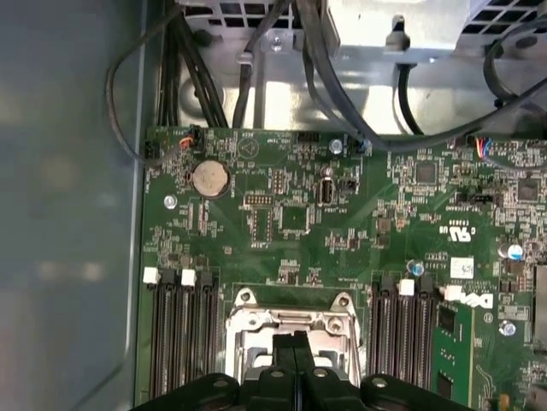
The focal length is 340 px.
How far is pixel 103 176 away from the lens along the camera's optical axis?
0.522 feet

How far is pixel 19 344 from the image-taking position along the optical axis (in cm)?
11.0

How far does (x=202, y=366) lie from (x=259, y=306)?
0.048 m

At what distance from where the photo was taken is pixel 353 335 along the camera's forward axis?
0.187 metres

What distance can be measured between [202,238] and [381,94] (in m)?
0.140

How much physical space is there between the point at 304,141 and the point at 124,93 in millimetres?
98

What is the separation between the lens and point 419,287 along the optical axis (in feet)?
0.575

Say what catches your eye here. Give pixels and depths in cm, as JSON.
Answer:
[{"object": "glossy green motherboard", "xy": [281, 214], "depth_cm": 19.5}]

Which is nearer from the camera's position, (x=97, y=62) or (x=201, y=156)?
(x=97, y=62)

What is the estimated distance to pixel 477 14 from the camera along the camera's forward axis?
18.0cm

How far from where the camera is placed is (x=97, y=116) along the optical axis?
151mm

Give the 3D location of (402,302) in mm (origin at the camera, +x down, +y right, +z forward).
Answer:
(52, 73, 187)

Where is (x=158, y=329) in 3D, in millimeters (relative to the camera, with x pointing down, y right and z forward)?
(69, -65, 194)

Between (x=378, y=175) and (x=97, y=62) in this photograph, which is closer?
(x=97, y=62)

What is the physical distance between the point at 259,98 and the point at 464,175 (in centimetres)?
12.9

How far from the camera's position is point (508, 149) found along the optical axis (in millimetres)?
192

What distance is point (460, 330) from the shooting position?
6.50 inches

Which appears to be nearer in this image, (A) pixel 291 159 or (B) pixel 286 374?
(B) pixel 286 374
